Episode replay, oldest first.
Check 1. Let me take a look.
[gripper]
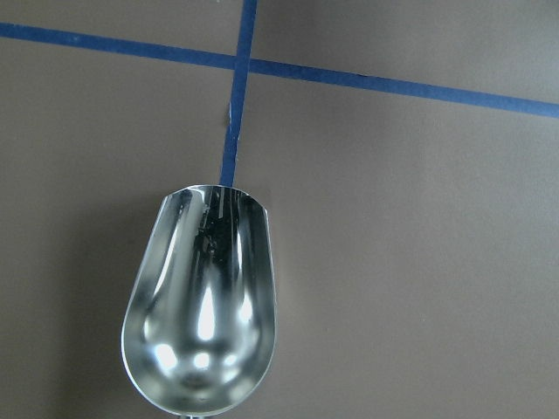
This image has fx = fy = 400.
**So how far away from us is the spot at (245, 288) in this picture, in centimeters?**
27.8

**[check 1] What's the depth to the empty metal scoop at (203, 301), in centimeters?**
27.1

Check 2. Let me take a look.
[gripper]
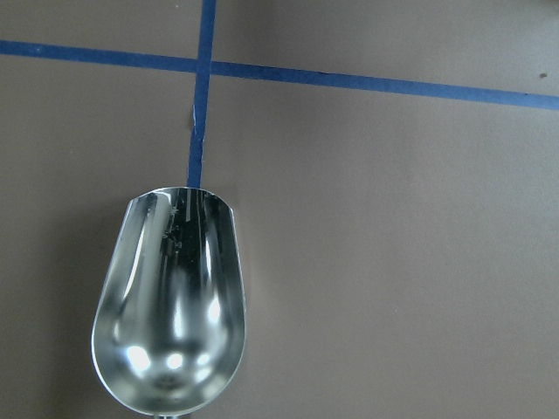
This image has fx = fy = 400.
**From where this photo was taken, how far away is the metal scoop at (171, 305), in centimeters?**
27.4

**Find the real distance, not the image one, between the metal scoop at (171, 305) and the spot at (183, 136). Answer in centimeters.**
12.2

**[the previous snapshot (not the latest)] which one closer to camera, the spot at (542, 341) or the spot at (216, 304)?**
spot at (216, 304)

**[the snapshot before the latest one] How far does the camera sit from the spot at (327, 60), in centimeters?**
29.7

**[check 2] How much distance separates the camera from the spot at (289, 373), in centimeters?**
30.6

